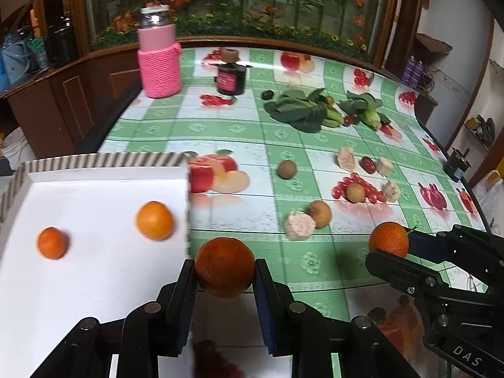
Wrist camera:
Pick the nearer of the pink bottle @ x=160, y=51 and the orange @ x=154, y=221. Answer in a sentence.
That would be the orange.
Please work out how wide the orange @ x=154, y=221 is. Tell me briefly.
Close to 3.5 centimeters.
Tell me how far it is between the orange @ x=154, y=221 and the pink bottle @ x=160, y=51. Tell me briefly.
About 31.2 centimeters, straight-line.
